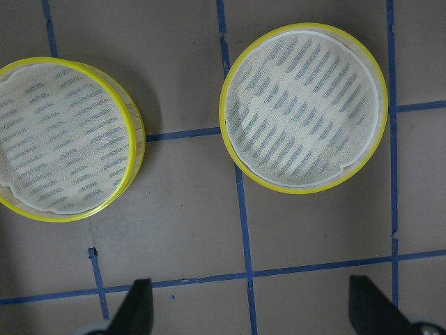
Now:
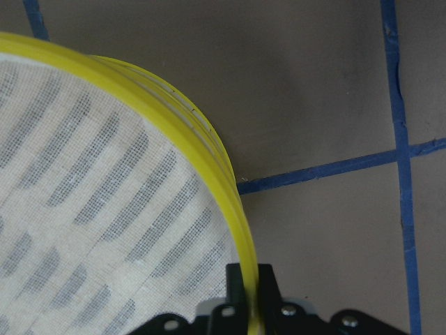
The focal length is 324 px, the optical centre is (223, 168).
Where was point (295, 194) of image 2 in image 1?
[176, 144]
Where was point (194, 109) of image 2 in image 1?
[125, 94]
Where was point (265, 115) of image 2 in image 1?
[161, 101]
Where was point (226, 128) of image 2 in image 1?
[141, 105]
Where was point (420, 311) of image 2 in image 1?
[246, 221]
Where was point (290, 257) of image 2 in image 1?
[173, 179]
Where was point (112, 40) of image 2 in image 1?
[88, 57]
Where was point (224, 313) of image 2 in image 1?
on the gripper
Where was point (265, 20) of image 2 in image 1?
[163, 54]
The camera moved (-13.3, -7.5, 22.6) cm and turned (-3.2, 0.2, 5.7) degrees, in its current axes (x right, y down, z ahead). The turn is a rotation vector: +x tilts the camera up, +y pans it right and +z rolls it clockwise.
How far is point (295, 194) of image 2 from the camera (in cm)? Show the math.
Same point in image 1: (176, 144)
Lens distortion: small
With the camera's turn undone = (176, 144) rotated by (3.2, -0.2, -5.7) degrees = (172, 131)
Disparity in x = 172 - 295 = -123 px
Pixels from centre = 172 - 223 = -51 px
Depth = (focal length × move right - pixels from centre × move ahead) / disparity = (324 × (-13.3) - (-51) × 22.6) / (-123) = (-4309.2 - (-1152.6)) / (-123) = -3156.6 / (-123) = 25.7 cm
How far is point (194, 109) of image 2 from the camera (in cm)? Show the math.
Same point in image 1: (125, 94)
Lens distortion: small
With the camera's turn undone = (125, 94) rotated by (3.2, -0.2, -5.7) degrees = (115, 85)
Disparity in x = 115 - 194 = -79 px
Pixels from centre = 115 - 223 = -108 px
Depth = (focal length × move right - pixels from centre × move ahead) / disparity = (324 × (-13.3) - (-108) × 22.6) / (-79) = (-4309.2 - (-2440.8)) / (-79) = -1868.4 / (-79) = 23.7 cm
